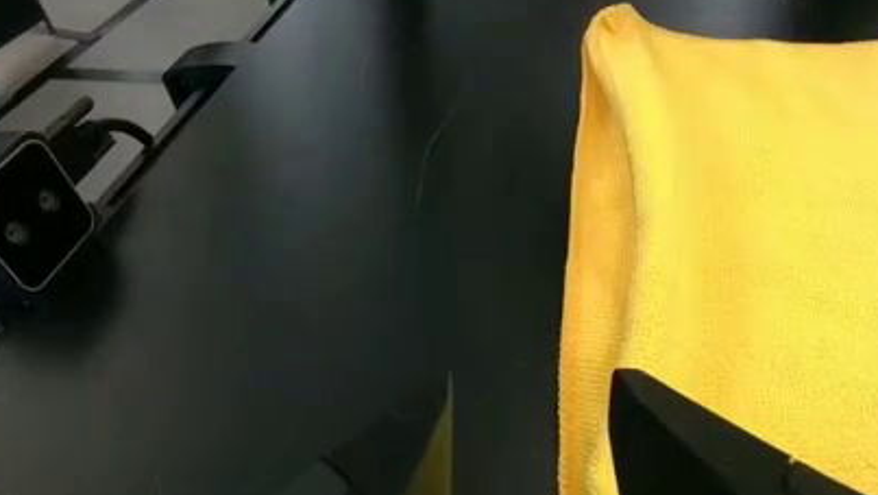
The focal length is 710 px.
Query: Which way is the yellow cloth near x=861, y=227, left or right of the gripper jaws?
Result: Looks like right.
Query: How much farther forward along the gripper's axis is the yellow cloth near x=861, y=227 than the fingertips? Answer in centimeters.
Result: 13.5 cm ahead.
